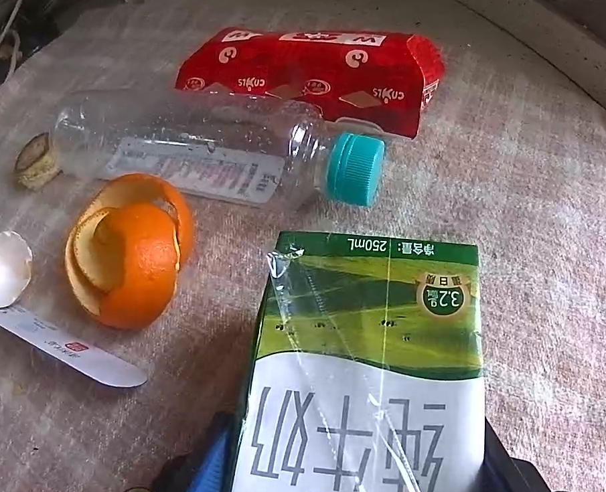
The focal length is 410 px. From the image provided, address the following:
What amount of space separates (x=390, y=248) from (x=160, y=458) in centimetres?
11.8

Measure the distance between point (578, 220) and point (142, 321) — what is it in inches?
8.52

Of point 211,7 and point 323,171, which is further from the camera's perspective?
point 211,7

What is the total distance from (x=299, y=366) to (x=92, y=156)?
0.19 meters

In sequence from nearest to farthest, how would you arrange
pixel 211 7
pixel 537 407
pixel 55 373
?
pixel 537 407 < pixel 55 373 < pixel 211 7

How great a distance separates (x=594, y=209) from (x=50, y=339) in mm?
286

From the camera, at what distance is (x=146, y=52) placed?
0.32m

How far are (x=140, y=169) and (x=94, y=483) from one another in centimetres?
16.0

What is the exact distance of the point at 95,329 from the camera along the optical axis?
0.18 metres

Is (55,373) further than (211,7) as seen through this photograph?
No

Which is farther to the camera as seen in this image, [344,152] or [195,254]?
[195,254]

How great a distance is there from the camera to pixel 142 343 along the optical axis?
0.578 feet

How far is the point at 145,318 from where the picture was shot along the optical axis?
0.17m

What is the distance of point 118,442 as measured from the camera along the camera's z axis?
0.15 meters

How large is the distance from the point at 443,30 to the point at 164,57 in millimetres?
237

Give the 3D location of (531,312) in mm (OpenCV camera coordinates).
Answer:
(97, 26, 155)

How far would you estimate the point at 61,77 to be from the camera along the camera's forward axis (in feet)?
1.06

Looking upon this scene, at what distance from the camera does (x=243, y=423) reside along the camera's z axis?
9.8cm

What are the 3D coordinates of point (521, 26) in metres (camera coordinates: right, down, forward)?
(0.186, -0.207, 0.296)

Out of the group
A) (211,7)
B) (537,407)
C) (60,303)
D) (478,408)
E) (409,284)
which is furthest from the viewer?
(211,7)

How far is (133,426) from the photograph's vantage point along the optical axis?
151 mm

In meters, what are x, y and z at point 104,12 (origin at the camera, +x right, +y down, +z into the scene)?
(-0.225, -0.268, 0.370)

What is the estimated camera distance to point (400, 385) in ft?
0.32
